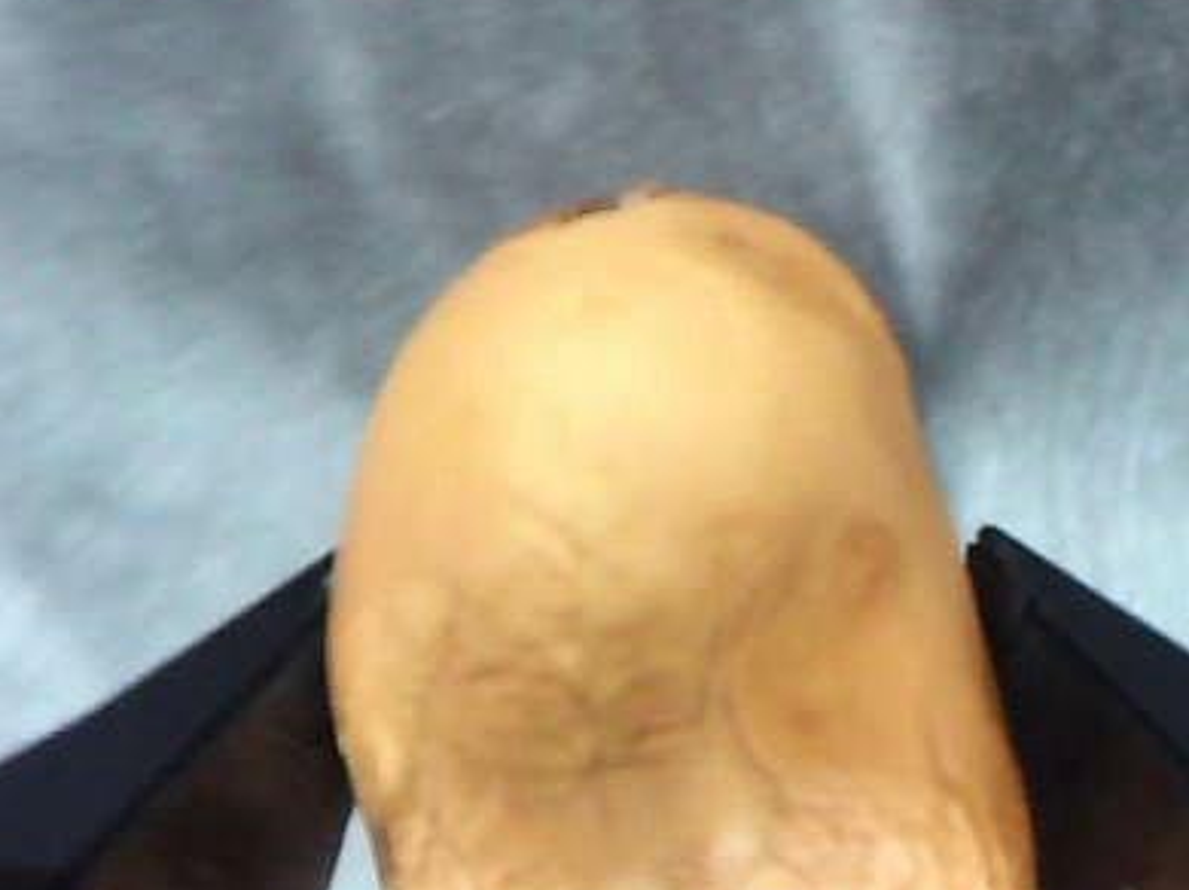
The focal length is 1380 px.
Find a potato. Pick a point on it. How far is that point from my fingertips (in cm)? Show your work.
Where the fingertips would meet: pixel (677, 577), depth ≈ 13.3 cm
Potato: pixel (666, 699), depth ≈ 9.4 cm
Forward = object depth - fingertip depth = 9.4 - 13.3 = -3.9 cm
Right of the fingertips ≈ -0.1 cm
Down from the fingertips ≈ 0.0 cm
Total distance = sqrt(forward^2 + right^2 + down^2) = sqrt((-3.9)^2 + (-0.1)^2 + 0.0^2) = 3.9 cm
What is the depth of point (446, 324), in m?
0.111
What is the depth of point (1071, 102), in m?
0.146
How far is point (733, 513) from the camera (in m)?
0.097
